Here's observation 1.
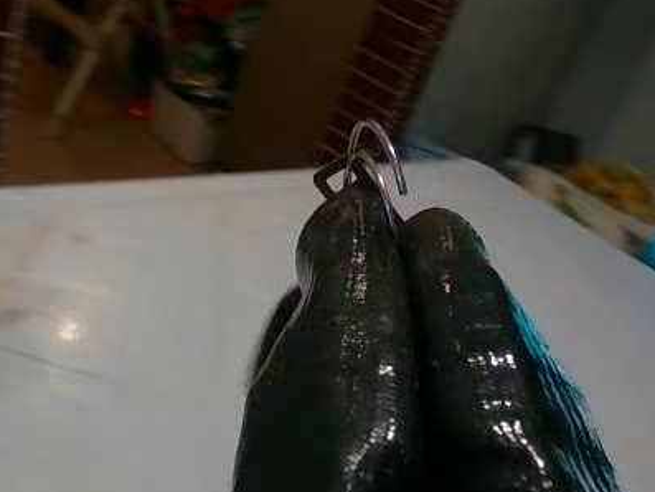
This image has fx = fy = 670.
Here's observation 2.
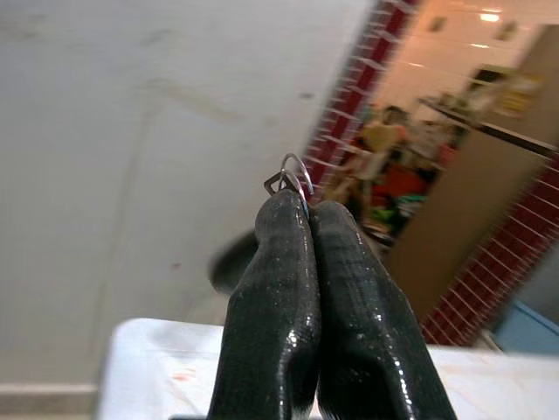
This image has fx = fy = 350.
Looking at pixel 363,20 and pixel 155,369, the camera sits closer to pixel 155,369.
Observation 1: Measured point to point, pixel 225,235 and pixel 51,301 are 6 in apart.
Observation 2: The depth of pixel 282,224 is 3 in.
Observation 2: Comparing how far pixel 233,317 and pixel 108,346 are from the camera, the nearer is pixel 233,317.
